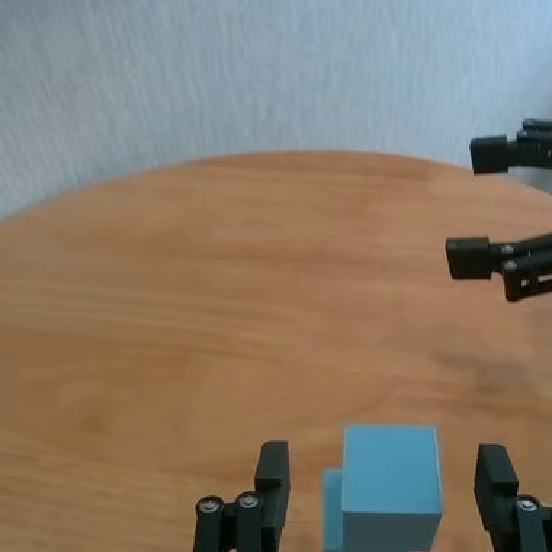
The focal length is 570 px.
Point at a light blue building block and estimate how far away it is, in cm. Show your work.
Position in the image: (391, 480)
Opposite edges: (342, 493), (440, 493)
Apparent size = 440 - 342 = 98 px
Actual size ≈ 2.8 cm
Depth = focal length * actual size / apparent size = 570 * 2.8 / 98 = 16.3 cm
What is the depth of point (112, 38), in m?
0.428
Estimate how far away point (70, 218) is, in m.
0.420
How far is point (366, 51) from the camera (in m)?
0.680
